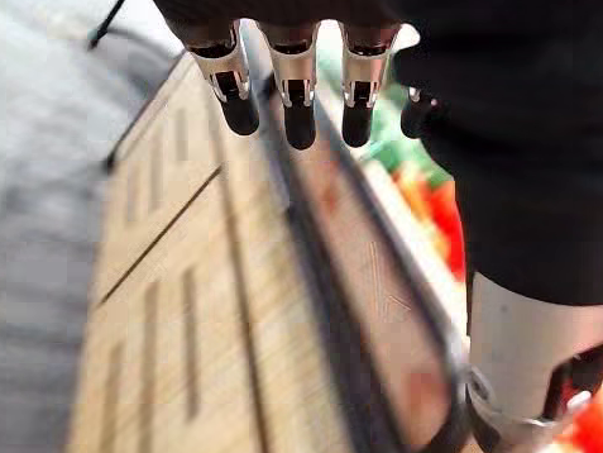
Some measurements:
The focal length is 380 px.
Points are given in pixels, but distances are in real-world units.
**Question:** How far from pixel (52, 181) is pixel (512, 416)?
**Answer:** 102 centimeters.

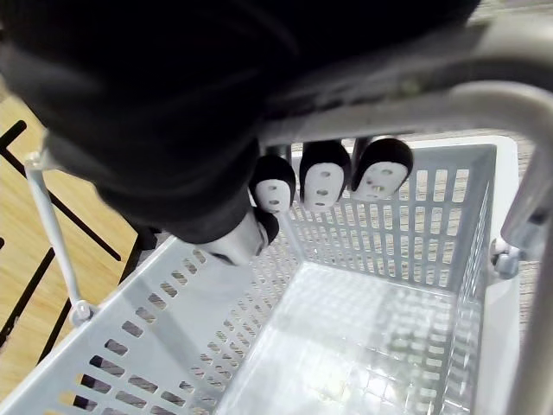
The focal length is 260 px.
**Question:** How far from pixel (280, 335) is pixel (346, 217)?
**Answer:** 17 centimeters.

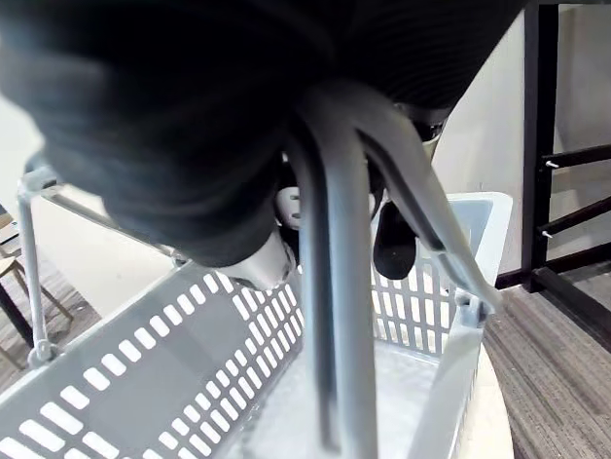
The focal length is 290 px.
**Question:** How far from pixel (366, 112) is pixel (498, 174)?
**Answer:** 64 centimeters.

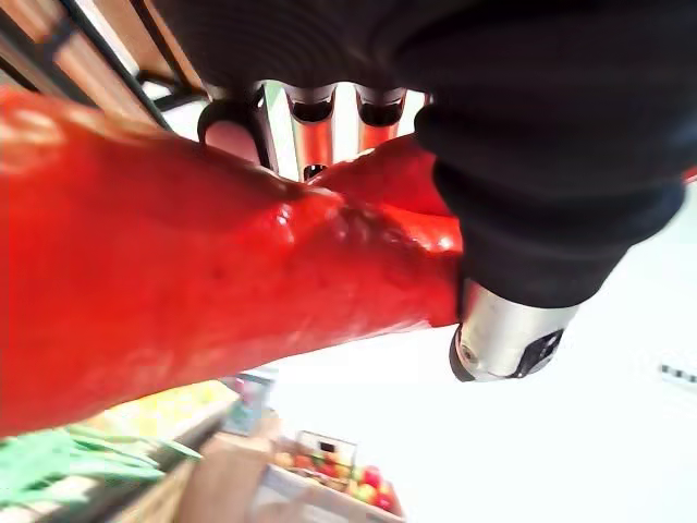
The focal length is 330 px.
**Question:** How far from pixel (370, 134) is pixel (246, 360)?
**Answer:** 10 centimeters.

